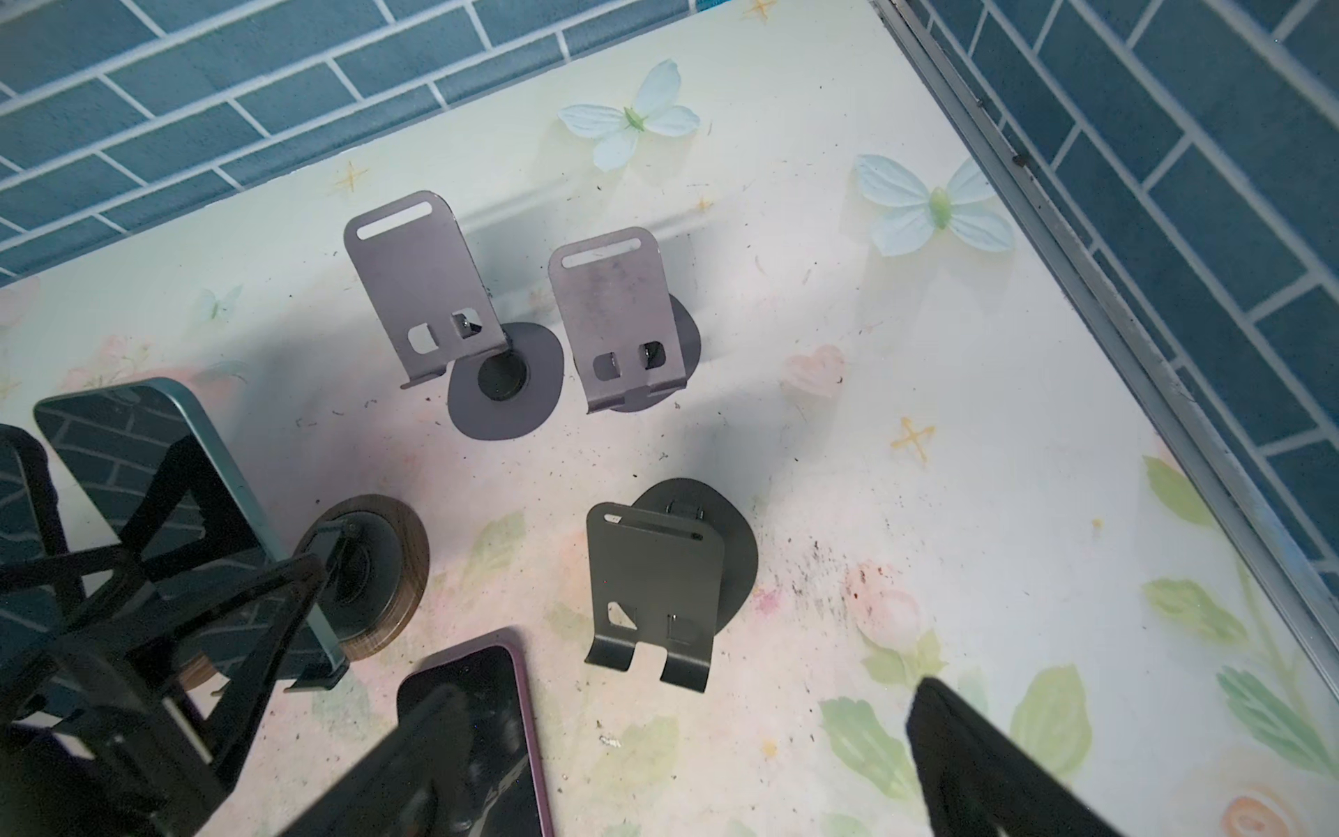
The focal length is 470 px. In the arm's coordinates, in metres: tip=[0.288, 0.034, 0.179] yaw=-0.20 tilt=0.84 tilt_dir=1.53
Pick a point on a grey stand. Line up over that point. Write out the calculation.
Grey stand: pixel (671, 547)
Where the gripper would land: (732, 658)
Error right in the picture ~ -0.017 m
Error up in the picture ~ 0.043 m
Picture right, in the arm's axes = (cos(yaw), sin(yaw)) = (cos(-0.20), sin(-0.20)) = (0.980, -0.199)
Picture up, in the arm's axes = (-sin(yaw), cos(yaw)) = (0.199, 0.980)
Move = error right * picture right + error up * picture up = -0.017 * (0.980, -0.199) + 0.043 * (0.199, 0.980) = (-0.008, 0.046) m
Target = tip + move = (0.288, 0.034) + (-0.008, 0.046) = (0.280, 0.080) m
Length of the move = sqrt((-0.008)**2 + 0.046**2) = 0.047 m
Lined up already (within 0.02 m)? 0.047 >= 0.02, so no
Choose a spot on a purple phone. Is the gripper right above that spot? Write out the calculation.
Purple phone: pixel (499, 803)
Where the gripper would land: (732, 658)
Error right in the picture ~ -0.121 m
Error up in the picture ~ -0.063 m
Picture right, in the arm's axes = (cos(yaw), sin(yaw)) = (cos(-0.20), sin(-0.20)) = (0.980, -0.199)
Picture up, in the arm's axes = (-sin(yaw), cos(yaw)) = (0.199, 0.980)
Move = error right * picture right + error up * picture up = -0.121 * (0.980, -0.199) + (-0.063) * (0.199, 0.980) = (-0.131, -0.038) m
Target = tip + move = (0.288, 0.034) + (-0.131, -0.038) = (0.157, -0.004) m
Length of the move = sqrt((-0.131)**2 + (-0.038)**2) = 0.136 m
Lined up (within 0.02 m)? 0.136 >= 0.02, so no
